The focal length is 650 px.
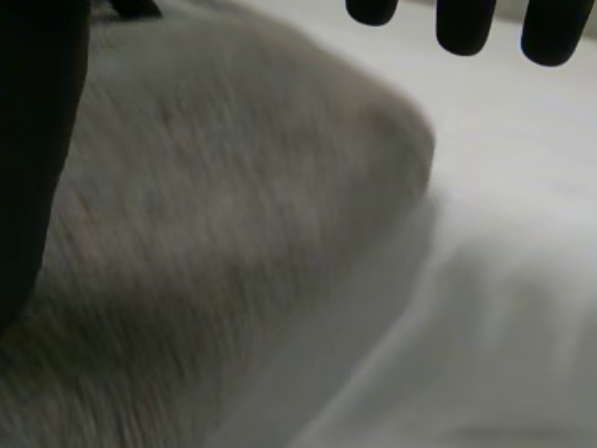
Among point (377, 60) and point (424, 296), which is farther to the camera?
point (377, 60)

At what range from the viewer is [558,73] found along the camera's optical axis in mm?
466

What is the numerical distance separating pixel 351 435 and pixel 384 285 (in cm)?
6.9

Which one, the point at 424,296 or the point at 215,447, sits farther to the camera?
the point at 424,296

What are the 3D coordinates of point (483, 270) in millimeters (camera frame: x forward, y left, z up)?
(230, -67, -17)

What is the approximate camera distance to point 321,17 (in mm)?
580

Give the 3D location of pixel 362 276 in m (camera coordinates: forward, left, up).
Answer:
(0.225, -0.022, -0.018)

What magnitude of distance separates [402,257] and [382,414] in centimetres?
7.9

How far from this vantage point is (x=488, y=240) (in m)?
0.248

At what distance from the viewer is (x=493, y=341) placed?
0.643 feet

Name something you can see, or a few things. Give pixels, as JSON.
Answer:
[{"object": "towel", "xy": [202, 205]}]

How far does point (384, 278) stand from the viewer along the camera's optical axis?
0.734 ft

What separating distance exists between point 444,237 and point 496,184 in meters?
0.058

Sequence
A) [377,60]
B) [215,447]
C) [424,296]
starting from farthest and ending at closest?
[377,60], [424,296], [215,447]

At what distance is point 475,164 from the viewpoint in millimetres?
311

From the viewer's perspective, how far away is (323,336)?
196 mm

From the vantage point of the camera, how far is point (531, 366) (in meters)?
0.186

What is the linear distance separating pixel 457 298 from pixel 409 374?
4.3 cm
